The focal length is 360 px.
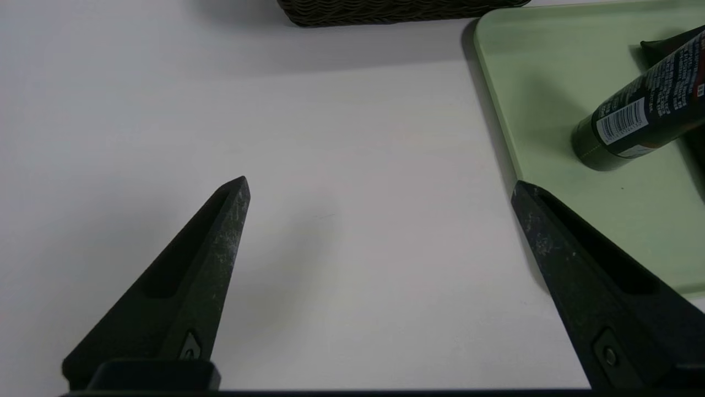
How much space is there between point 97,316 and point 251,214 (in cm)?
11.8

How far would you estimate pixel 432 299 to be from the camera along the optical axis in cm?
24.6

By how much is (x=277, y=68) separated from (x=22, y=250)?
0.749ft

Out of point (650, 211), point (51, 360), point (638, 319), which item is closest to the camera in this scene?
point (638, 319)

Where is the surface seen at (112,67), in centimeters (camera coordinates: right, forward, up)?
(-20.1, 29.5, 11.2)

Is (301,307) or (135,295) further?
(301,307)

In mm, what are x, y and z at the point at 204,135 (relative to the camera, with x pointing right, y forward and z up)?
(-116, 278, 51)

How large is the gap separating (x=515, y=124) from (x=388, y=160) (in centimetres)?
11.3

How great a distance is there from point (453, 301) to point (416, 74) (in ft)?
0.630

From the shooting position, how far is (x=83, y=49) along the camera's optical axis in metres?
0.299

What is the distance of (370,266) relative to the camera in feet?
0.823

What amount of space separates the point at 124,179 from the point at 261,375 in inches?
6.83

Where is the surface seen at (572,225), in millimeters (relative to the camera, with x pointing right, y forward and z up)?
(61, 97, -7)

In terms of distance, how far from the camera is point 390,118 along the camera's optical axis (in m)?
0.293

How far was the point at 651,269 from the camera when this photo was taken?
260 mm

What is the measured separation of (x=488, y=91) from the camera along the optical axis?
309 mm

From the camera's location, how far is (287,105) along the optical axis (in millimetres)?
291

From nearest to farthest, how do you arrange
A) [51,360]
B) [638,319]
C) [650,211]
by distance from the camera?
[638,319] < [51,360] < [650,211]

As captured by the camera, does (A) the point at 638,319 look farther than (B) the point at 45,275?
No

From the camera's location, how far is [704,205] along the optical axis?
280mm

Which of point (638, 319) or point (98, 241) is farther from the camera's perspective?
point (98, 241)

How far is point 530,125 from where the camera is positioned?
0.296m

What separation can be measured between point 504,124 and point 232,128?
21.7 centimetres
